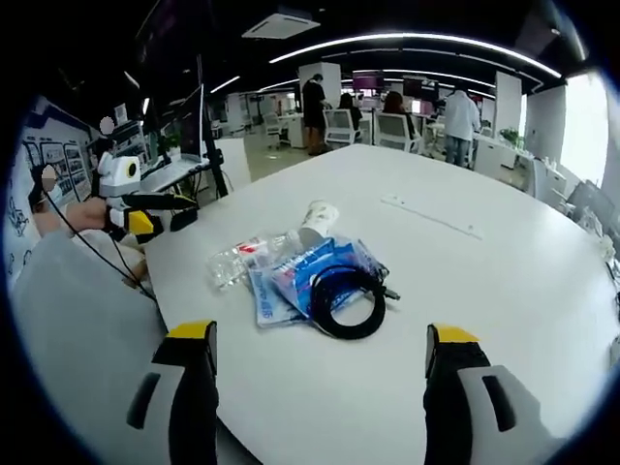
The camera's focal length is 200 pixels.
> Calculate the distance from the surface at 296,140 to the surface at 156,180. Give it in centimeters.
398 cm
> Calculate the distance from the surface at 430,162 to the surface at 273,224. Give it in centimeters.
81 cm
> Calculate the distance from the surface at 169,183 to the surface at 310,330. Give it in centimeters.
52 cm
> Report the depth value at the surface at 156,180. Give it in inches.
20 in
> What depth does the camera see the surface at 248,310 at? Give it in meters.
0.29 m
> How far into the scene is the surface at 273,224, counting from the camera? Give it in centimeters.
48 cm
